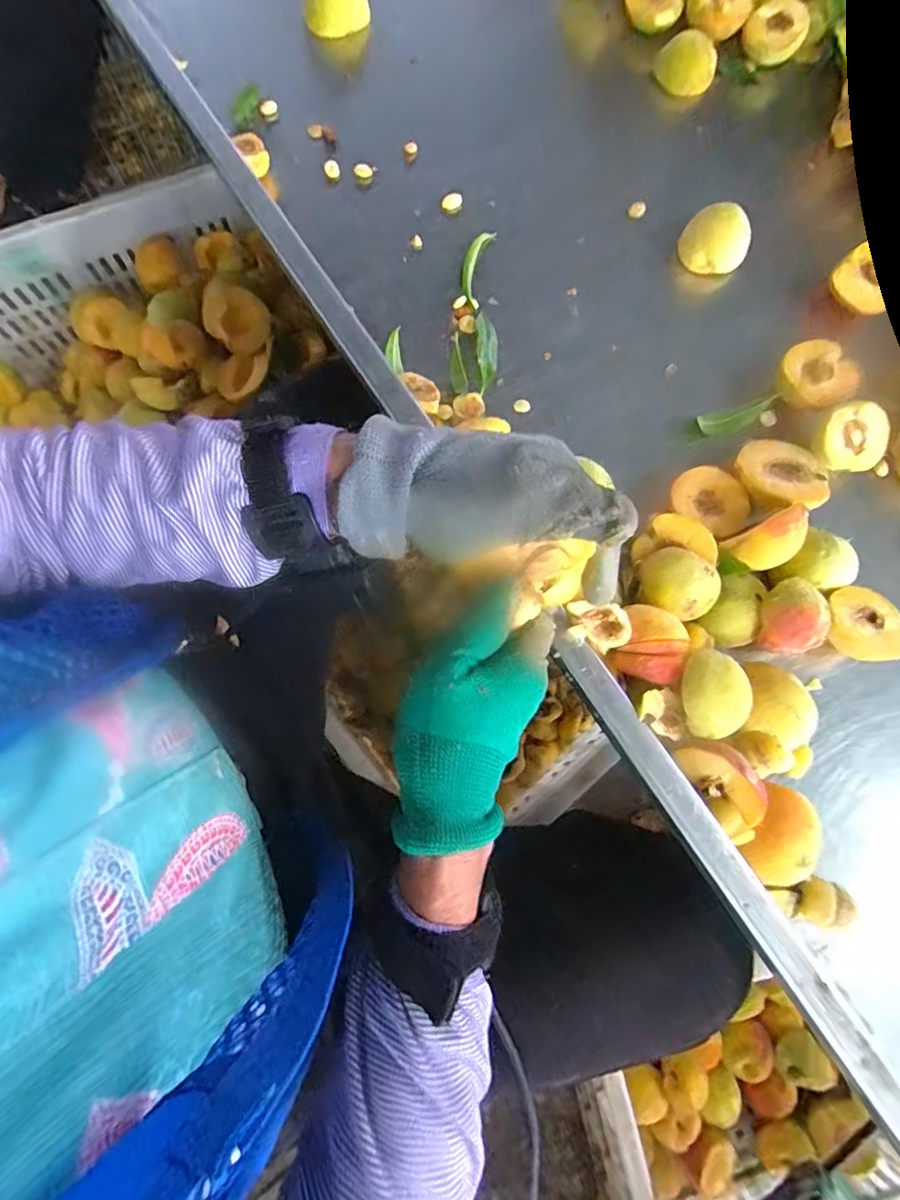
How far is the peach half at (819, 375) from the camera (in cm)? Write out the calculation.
Edges: (776, 377), (861, 377)
Real size ≈ 6.8 cm
Size in the image = 861 − 776 = 85 px
Focal length ≈ 530 px
Distance = focal length × real size / size in the image = 530 × 6.8 / 85 = 42.4 cm
